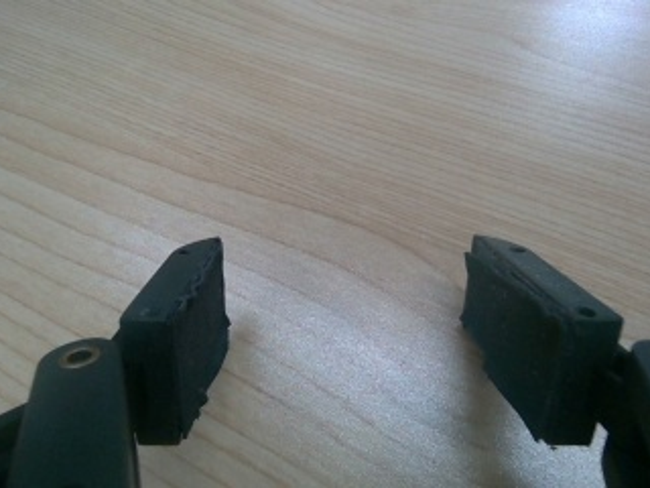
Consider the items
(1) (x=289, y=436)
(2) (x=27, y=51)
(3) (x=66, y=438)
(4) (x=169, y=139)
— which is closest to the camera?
(3) (x=66, y=438)

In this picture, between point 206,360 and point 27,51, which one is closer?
point 206,360

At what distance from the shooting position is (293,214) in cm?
13.1

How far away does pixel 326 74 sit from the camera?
16.4 cm

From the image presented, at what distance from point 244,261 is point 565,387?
83 mm

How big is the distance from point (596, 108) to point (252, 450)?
0.488 feet

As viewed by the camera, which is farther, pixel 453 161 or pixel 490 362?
pixel 453 161

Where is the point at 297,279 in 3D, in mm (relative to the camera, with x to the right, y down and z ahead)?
(-8, 10, 120)

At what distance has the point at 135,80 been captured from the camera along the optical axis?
0.167 metres

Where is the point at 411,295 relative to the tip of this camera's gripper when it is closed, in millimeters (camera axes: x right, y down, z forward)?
(18, 5, 4)

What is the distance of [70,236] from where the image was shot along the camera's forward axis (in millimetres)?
130

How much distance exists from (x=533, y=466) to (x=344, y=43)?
0.502 feet

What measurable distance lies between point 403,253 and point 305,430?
53 mm

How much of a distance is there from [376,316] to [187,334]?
5.5 cm

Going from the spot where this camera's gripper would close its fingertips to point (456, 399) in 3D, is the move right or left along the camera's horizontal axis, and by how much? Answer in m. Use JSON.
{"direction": "right", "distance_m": 0.026}

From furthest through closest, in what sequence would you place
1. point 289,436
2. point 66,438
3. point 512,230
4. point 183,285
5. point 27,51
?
point 27,51
point 512,230
point 289,436
point 183,285
point 66,438

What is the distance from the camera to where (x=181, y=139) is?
149 millimetres

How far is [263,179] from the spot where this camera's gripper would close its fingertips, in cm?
4.5

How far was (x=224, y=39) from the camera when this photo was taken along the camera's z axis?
0.179m

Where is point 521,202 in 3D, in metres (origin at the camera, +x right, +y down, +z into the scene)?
(0.057, -0.012, 0.130)

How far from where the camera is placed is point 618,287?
11.5 cm

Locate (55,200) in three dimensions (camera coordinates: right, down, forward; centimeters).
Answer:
(-8.7, -1.4, 13.8)

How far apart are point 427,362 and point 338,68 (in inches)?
4.45

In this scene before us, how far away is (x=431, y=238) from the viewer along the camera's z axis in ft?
0.410

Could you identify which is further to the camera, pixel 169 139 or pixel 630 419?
pixel 169 139

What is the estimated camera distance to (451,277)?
0.389 ft

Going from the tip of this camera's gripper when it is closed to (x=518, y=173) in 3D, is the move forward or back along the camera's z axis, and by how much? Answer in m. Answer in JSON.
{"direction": "forward", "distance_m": 0.023}
